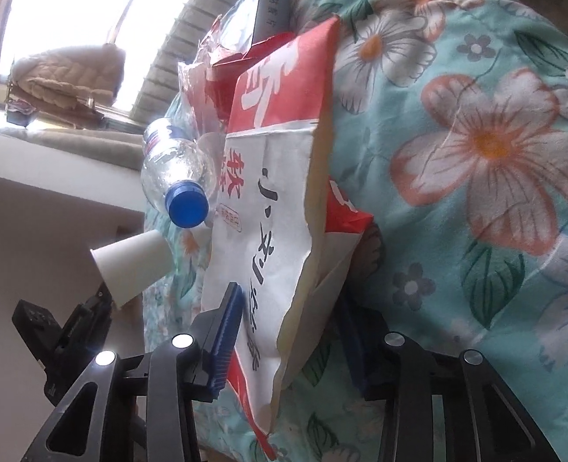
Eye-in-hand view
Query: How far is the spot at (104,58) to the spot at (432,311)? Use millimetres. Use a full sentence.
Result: The distance separating the spot at (104,58) and the spot at (432,311) is roughly 2070 millimetres.
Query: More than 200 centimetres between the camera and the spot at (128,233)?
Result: nope
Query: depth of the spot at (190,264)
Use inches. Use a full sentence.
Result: From the viewpoint of this photo, the spot at (190,264) is 10.8 inches away.
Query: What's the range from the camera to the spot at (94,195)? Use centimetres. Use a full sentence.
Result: Looking through the camera, the spot at (94,195) is about 104.0 centimetres away.
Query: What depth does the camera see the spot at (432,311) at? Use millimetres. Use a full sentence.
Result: The spot at (432,311) lies at roughly 90 millimetres from the camera.
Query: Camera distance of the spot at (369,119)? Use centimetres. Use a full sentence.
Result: In this image, the depth of the spot at (369,119) is roughly 12.2 centimetres.
